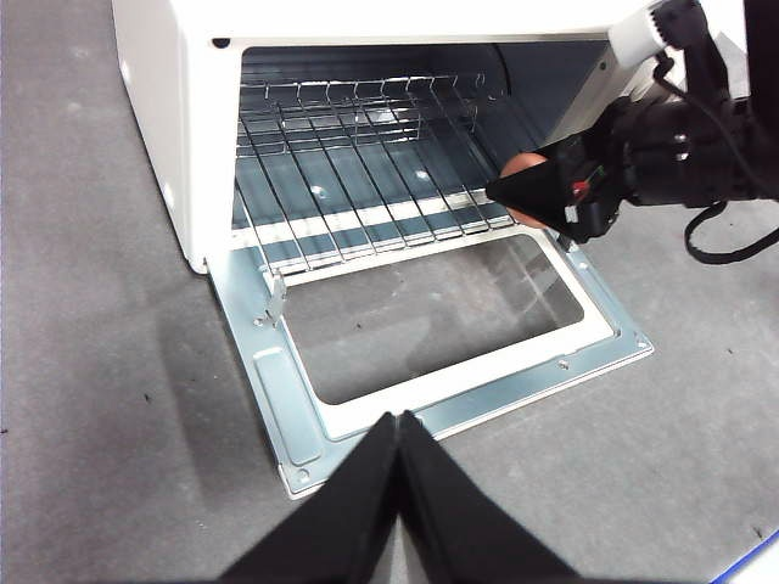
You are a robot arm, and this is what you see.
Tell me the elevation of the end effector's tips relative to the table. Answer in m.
about 0.231 m
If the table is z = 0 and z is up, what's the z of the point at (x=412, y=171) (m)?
about 0.024 m
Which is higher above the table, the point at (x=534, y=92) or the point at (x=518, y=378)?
the point at (x=534, y=92)
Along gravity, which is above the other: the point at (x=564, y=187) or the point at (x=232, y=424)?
the point at (x=564, y=187)
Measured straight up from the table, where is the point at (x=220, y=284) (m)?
about 0.039 m
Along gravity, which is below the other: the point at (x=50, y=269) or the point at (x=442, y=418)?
the point at (x=50, y=269)
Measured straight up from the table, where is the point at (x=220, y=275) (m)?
about 0.038 m
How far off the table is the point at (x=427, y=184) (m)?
about 0.024 m
